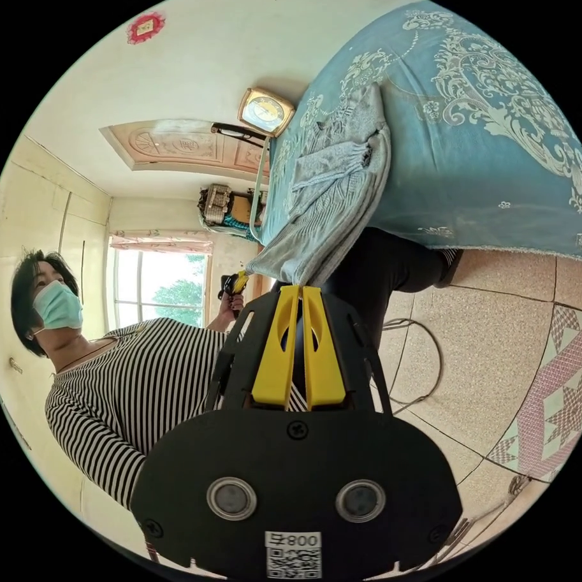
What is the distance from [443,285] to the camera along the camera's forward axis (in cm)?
53.6

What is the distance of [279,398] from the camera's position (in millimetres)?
58

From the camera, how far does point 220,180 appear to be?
202.9cm

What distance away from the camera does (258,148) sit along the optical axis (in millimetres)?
1442

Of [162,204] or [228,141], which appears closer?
[228,141]

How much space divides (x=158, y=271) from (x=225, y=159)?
233.0cm

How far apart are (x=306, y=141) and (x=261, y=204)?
1984 millimetres

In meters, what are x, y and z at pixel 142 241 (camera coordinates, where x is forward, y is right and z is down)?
(2.384, -2.572, -0.854)

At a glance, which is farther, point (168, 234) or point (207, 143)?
point (168, 234)

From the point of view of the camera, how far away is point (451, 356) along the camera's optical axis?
500mm

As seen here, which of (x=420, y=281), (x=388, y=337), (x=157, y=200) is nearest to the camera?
(x=420, y=281)

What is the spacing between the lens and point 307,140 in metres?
0.570

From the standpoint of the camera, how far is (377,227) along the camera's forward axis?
1.311 feet

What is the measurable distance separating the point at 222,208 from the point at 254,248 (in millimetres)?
1142

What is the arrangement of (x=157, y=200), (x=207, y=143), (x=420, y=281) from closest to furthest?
(x=420, y=281)
(x=207, y=143)
(x=157, y=200)

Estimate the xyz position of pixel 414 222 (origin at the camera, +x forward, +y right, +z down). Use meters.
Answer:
(0.314, 0.268, -0.151)

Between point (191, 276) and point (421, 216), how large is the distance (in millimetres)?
3416

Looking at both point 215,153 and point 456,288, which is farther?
point 215,153

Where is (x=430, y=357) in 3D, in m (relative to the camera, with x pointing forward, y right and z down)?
(0.589, 0.599, 0.288)

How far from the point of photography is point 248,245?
315.3cm

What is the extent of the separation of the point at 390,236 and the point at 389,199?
94 millimetres

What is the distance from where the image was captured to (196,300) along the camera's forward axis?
122.99 inches

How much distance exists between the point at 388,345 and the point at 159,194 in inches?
143.31
